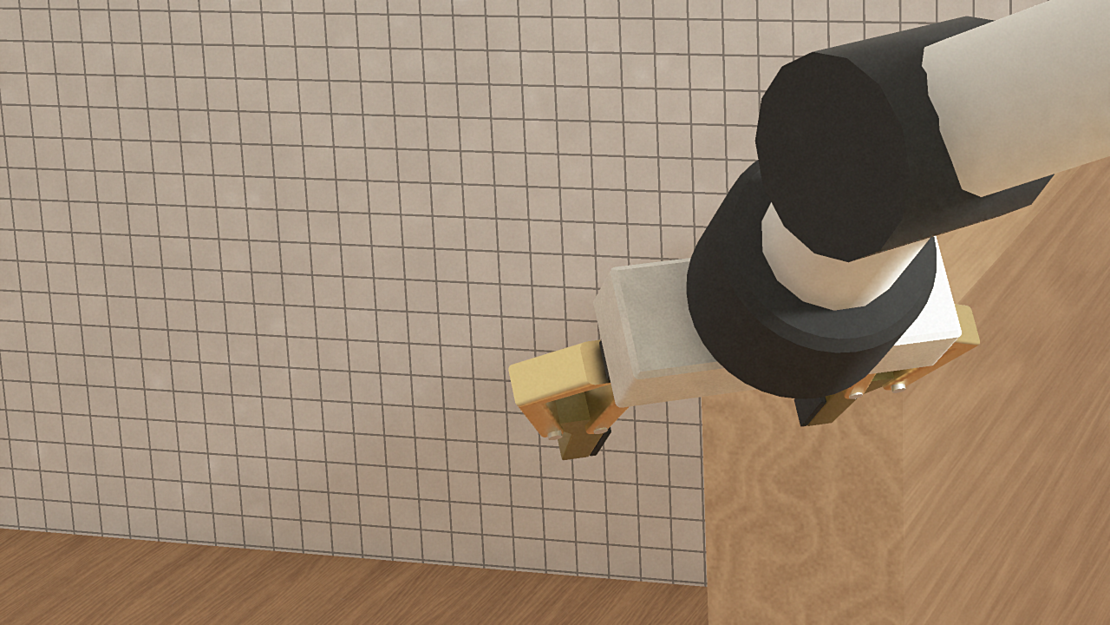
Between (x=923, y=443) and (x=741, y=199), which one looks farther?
(x=923, y=443)

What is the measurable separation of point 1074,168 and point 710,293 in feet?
4.02

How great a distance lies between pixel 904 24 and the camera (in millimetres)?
2641

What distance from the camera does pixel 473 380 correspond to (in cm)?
290.1

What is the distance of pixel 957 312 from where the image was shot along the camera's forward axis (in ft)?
2.80

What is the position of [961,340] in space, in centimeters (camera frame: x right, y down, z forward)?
(12.8, 0.9, 84.8)

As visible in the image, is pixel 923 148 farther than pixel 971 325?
No

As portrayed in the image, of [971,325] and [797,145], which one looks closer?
[797,145]

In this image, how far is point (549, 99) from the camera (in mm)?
2779

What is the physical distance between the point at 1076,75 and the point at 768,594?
3.292ft

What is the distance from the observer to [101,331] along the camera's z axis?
302.8cm

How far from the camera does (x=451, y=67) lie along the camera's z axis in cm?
280.3

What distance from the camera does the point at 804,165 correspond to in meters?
0.68

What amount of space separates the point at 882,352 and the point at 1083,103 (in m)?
0.14

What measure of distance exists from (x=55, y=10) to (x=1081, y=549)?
1381 millimetres

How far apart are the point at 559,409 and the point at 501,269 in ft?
6.58

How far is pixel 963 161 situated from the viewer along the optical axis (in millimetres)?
661

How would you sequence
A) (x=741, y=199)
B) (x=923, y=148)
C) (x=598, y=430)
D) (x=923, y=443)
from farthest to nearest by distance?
(x=923, y=443)
(x=598, y=430)
(x=741, y=199)
(x=923, y=148)

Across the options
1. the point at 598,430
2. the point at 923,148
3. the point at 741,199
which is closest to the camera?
the point at 923,148

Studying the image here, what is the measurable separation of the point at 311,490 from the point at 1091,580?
1133mm

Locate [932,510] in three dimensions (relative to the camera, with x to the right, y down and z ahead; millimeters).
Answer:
(228, 120, 1625)

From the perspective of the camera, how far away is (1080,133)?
0.64 m

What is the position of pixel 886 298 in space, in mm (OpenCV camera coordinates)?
(93, -4, 751)
